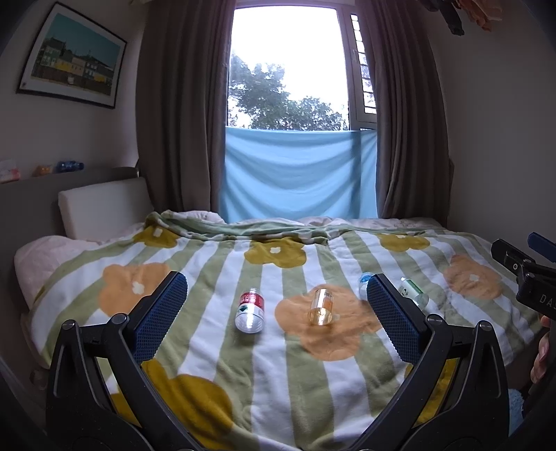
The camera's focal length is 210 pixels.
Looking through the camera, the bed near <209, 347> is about 36.8 cm away.
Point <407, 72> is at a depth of 103.1 cm.
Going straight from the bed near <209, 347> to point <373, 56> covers 171.0 cm.
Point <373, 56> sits 106.7 cm from the camera.
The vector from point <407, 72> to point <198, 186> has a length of 157.9 cm.
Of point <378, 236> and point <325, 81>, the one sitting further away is point <325, 81>.
